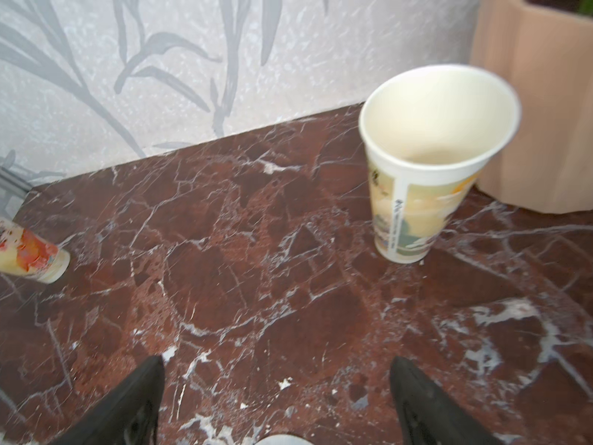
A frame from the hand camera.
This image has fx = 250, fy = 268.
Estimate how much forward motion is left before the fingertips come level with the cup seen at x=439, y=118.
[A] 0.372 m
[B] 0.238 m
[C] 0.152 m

[C]

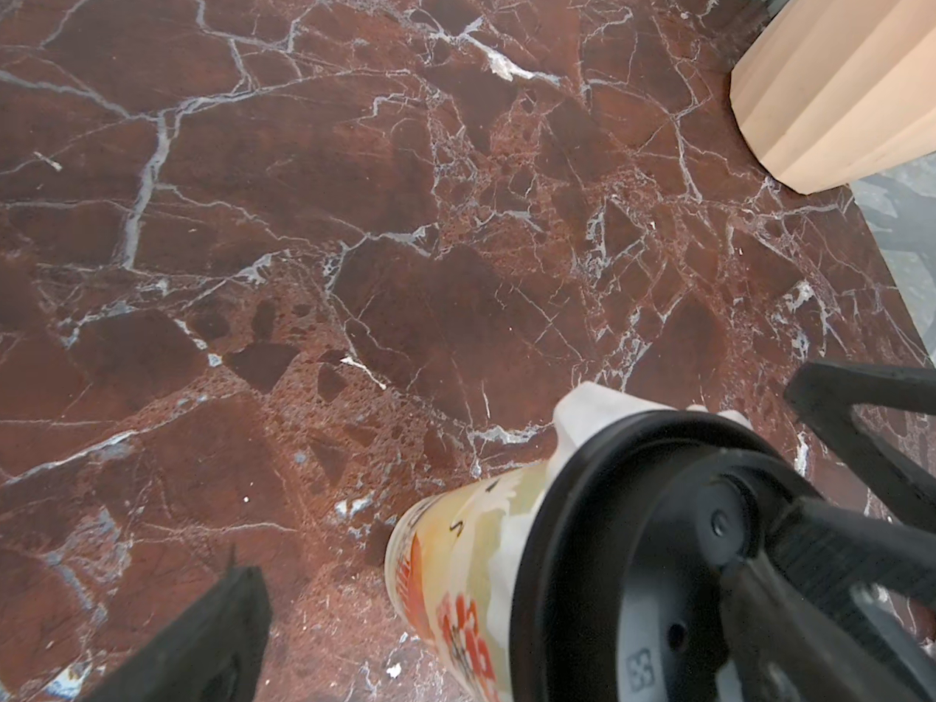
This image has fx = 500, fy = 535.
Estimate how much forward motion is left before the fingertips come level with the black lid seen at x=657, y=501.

0.009 m

